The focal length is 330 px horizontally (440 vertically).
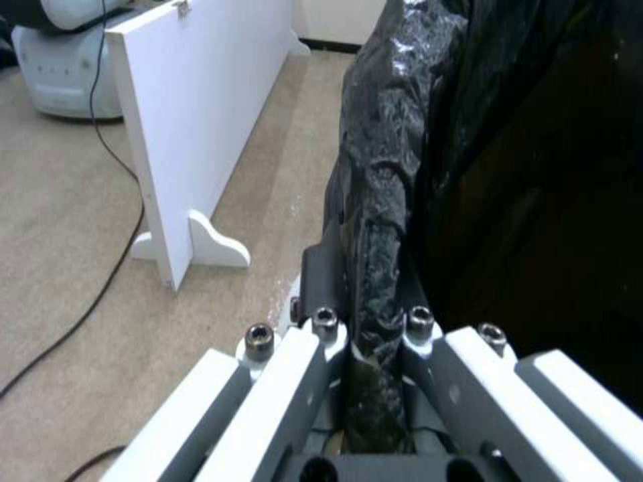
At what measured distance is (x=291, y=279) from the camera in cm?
79.8

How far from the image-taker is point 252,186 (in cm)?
104.6

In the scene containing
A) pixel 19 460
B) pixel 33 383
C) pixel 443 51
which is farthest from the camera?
pixel 33 383

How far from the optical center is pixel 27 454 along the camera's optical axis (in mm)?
511

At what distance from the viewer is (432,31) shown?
0.116m

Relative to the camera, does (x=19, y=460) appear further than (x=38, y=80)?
No

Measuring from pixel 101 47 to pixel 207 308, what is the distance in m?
0.919

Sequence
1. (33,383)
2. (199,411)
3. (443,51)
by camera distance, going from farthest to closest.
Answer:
1. (33,383)
2. (443,51)
3. (199,411)

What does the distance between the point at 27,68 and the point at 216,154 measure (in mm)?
843

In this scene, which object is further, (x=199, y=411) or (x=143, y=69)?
(x=143, y=69)

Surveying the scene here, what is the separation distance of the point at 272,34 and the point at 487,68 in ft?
5.144

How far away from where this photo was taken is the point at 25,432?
1.739ft

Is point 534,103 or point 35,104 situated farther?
point 35,104

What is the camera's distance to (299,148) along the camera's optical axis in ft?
4.065

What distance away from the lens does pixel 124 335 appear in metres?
0.661

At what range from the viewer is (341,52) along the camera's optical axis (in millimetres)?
2117

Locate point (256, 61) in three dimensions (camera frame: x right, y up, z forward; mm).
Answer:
(-253, 525, 1279)

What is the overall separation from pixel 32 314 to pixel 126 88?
0.455 metres

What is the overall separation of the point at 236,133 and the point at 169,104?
1.479ft

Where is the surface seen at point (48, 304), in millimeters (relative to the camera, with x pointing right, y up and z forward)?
(-586, -104, 696)

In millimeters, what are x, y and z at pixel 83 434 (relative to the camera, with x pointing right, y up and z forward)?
(-393, -241, 535)

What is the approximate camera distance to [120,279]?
758 mm

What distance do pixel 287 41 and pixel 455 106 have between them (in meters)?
2.018
